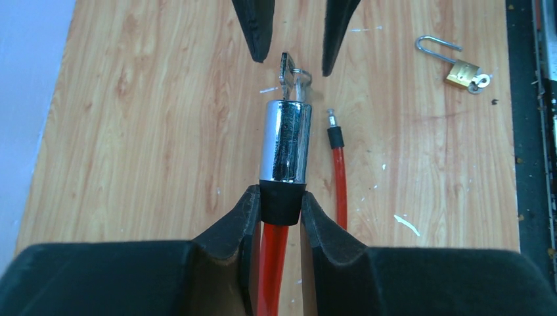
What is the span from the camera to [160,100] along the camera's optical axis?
445 mm

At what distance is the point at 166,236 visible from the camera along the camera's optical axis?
397 mm

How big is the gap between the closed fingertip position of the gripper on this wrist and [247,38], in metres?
0.078

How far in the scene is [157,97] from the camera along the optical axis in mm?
447

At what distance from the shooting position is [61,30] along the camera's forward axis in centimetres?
51.8

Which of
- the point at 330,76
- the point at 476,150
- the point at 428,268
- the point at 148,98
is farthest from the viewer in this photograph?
the point at 148,98

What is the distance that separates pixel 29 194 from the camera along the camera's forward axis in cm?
47.3

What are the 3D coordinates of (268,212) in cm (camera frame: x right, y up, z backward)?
(-0.7, -2.4, -13.5)

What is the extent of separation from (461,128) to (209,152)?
0.325 m

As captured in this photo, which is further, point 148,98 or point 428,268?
point 148,98

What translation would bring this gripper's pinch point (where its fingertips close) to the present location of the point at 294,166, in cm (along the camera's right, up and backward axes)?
(0.6, 1.6, 1.6)

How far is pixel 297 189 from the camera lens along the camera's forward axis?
0.134 meters

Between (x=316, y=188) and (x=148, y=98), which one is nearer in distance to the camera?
(x=316, y=188)

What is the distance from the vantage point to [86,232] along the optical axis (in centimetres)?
43.1

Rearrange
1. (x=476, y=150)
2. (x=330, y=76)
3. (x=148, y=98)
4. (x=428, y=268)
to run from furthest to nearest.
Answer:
(x=148, y=98), (x=330, y=76), (x=476, y=150), (x=428, y=268)

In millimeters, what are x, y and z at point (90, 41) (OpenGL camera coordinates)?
(-351, 217, -509)

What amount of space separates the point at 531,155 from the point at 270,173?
13.12 inches

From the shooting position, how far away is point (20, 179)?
464 millimetres

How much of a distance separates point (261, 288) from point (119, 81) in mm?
466

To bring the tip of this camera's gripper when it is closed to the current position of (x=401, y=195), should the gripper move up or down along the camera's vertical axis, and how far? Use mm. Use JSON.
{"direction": "down", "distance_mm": 22}

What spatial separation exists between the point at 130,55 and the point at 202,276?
0.537m

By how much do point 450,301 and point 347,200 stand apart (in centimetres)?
32.4

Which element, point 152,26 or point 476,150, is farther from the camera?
point 152,26

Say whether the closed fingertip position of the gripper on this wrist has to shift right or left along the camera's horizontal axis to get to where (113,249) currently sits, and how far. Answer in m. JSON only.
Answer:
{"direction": "left", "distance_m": 0.020}

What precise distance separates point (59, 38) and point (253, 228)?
2.067 ft

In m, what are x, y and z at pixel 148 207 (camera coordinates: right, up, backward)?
(-0.197, -0.067, -0.413)

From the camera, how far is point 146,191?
419 millimetres
